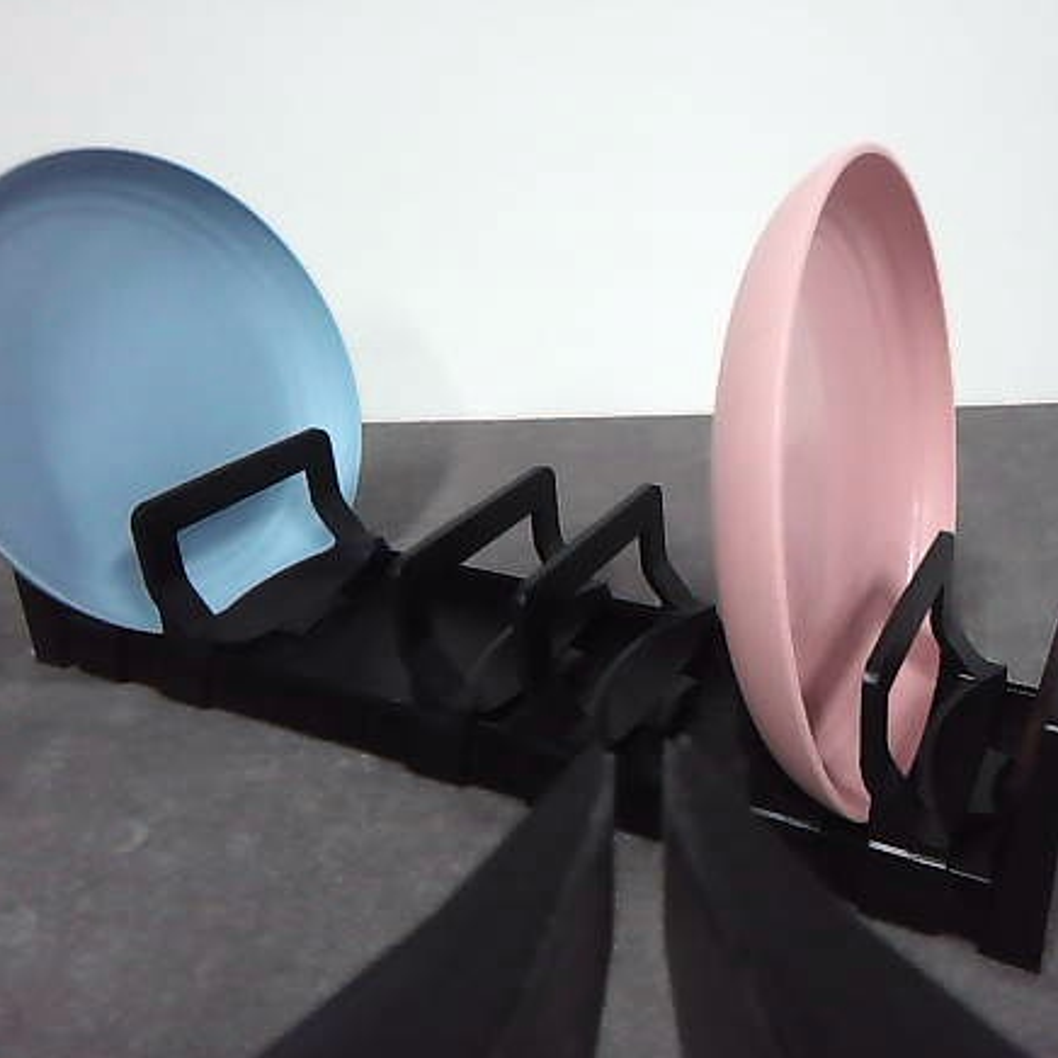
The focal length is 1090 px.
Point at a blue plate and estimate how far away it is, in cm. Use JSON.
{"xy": [124, 333], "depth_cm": 46.0}
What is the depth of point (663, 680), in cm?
40.6
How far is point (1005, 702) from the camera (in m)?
0.388
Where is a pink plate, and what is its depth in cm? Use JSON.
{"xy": [833, 438], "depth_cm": 37.4}
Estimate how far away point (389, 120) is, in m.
0.679
